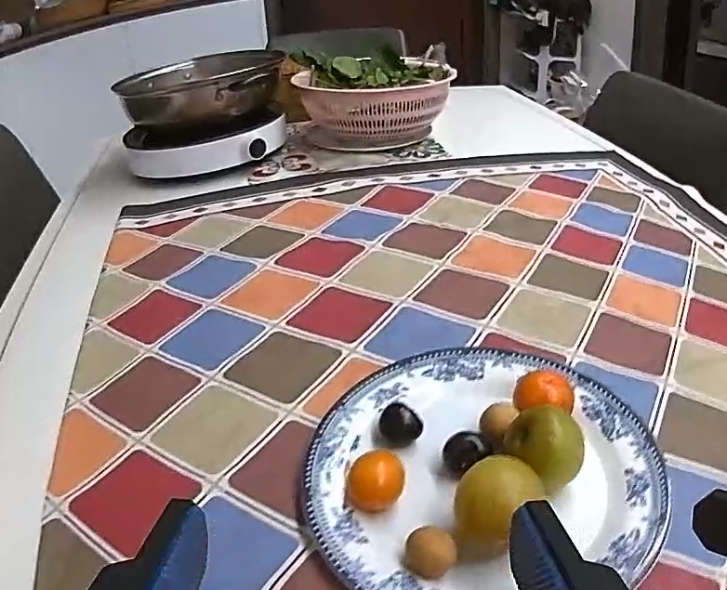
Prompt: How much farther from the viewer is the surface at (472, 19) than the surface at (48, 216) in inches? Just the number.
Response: 54.6

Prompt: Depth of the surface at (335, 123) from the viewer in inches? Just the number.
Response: 30.9

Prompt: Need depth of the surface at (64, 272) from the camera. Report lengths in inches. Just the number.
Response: 22.7

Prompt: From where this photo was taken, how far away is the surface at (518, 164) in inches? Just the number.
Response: 30.1

